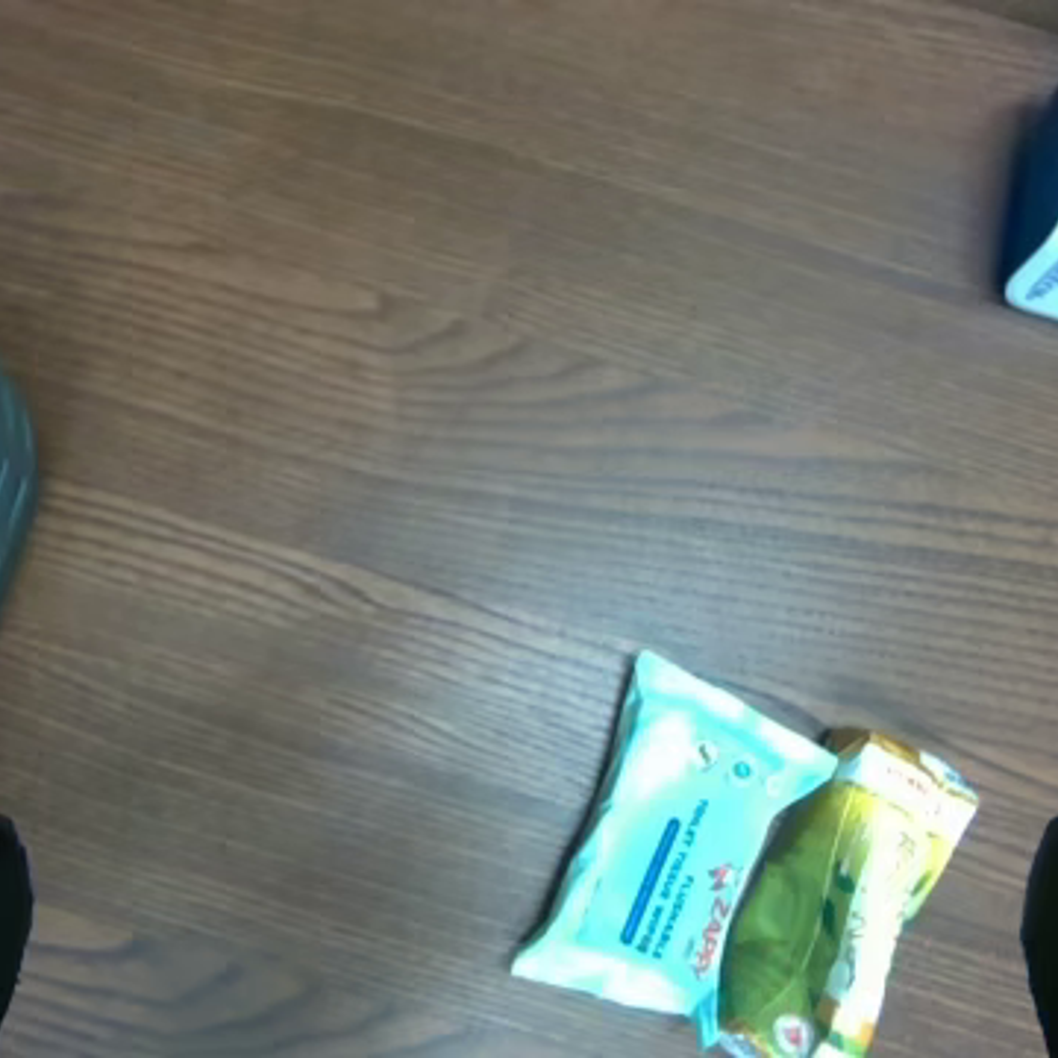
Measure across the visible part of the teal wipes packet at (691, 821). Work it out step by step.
True span ~ 12.3 cm
Edge pixels: (619, 1000), (740, 700)
Span in the image = sqrt((740 - 619)**2 + (1000 - 700)**2) = 323 px
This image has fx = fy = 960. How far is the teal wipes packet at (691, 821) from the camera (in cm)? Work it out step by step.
Distance from the camera = focal length * true span / span in the image = 960 * 12.3 / 323 = 36.6 cm
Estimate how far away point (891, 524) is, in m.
0.429
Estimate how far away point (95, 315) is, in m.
0.416
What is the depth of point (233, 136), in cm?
44.0
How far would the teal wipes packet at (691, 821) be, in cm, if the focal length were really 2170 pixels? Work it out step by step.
Distance from the camera = focal length * true span / span in the image = 2170 * 12.3 / 323 = 82.6 cm
